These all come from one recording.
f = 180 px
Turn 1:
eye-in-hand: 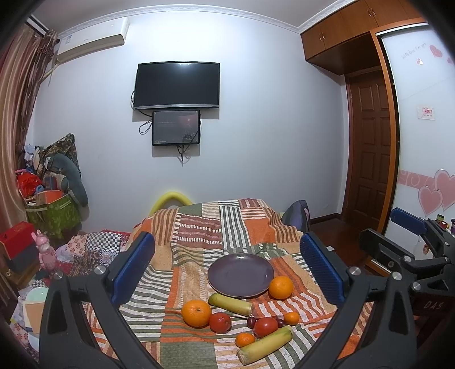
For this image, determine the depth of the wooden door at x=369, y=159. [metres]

Roughly 1.54 metres from the viewpoint.

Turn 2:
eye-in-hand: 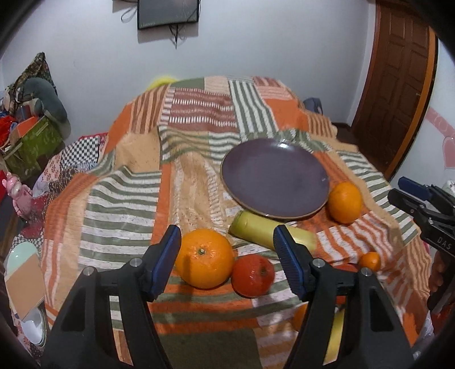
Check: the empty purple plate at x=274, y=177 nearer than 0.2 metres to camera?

no

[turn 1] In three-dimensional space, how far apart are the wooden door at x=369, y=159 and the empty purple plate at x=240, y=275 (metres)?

About 2.04 metres.

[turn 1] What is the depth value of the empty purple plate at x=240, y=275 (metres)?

0.46 metres or so.

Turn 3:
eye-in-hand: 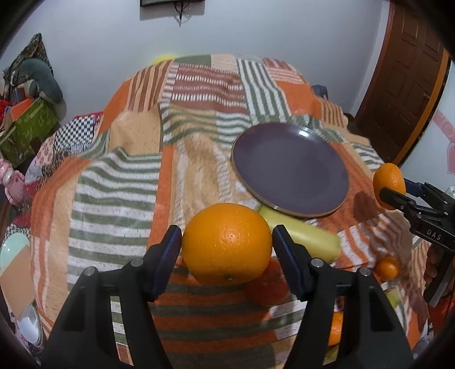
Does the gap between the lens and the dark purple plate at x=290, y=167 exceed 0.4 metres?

no

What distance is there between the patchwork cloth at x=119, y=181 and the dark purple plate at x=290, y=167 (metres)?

It's about 0.25 metres.

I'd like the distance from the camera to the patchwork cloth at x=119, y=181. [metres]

Its depth is about 0.21 metres.

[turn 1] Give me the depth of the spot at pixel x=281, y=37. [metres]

About 1.41 metres from the camera.

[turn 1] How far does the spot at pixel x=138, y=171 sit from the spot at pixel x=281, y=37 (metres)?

That's roughly 2.09 metres.

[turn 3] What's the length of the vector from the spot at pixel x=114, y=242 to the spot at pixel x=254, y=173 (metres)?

roughly 0.20 metres

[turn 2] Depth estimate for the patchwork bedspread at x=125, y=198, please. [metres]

About 0.24 metres from the camera.

